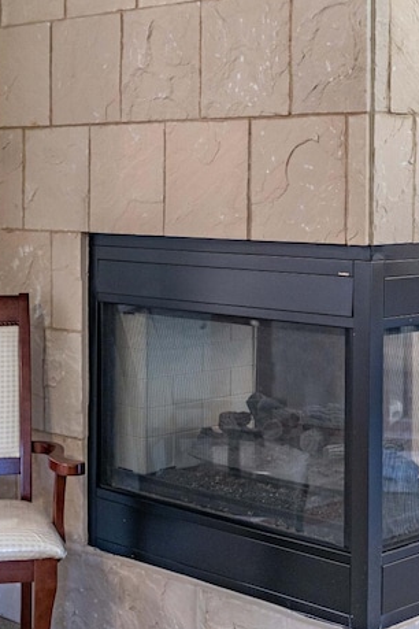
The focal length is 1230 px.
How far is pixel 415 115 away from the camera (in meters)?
2.73

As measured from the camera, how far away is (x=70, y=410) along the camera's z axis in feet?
11.2

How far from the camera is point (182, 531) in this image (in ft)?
10.3

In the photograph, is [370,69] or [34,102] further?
[34,102]

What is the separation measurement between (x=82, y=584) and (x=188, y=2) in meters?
1.58

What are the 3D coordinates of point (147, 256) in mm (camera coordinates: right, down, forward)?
(-161, -149, 3183)

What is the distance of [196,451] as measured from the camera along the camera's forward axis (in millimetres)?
3186

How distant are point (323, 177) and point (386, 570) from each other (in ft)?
2.89

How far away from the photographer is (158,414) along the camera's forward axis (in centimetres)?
326

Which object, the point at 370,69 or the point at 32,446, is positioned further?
the point at 32,446

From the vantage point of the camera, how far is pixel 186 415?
319 cm

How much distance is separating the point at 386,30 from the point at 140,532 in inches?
57.2

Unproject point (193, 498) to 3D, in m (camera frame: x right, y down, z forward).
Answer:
(-0.04, 0.46, 3.16)

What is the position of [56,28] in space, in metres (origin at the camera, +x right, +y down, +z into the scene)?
(-0.42, -0.80, 3.36)

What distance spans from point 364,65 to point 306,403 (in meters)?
0.79

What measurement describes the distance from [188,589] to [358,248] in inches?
39.1

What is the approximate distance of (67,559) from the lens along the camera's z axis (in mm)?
3465

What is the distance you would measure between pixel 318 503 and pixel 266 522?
16cm

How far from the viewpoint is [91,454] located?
341cm

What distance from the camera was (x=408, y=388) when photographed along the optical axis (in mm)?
2865

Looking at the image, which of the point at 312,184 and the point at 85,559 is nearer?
the point at 312,184
